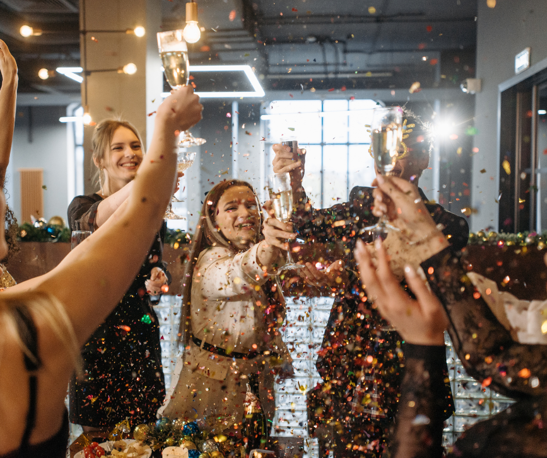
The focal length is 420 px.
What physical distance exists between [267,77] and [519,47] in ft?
16.1

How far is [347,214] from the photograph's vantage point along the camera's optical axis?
53.1 inches

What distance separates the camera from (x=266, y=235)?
966 millimetres

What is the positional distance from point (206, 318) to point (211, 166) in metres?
8.70

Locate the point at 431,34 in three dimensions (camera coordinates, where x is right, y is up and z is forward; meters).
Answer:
(2.34, 2.88, 6.21)

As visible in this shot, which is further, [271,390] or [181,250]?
[181,250]

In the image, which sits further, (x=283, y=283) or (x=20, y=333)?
(x=283, y=283)

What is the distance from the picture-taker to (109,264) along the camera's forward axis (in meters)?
0.45

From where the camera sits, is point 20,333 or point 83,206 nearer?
point 20,333

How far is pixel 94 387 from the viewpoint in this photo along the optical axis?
4.80ft

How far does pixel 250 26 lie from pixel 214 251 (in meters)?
4.16

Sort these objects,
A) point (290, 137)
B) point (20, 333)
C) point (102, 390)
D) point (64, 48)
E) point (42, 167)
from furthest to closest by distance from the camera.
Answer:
1. point (42, 167)
2. point (64, 48)
3. point (102, 390)
4. point (290, 137)
5. point (20, 333)

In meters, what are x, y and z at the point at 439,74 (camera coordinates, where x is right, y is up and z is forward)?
(2.97, 2.77, 7.50)

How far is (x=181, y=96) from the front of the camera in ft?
1.87

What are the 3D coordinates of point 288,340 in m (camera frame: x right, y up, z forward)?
(0.08, -0.57, 2.13)

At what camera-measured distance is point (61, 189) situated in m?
9.47

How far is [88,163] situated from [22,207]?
760cm

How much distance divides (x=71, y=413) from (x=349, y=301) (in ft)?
2.92

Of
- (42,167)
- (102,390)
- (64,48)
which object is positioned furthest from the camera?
(42,167)

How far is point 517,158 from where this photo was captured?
11.0 ft

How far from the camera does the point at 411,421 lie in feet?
1.85

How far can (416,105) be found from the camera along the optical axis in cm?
875

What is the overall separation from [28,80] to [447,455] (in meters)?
9.36
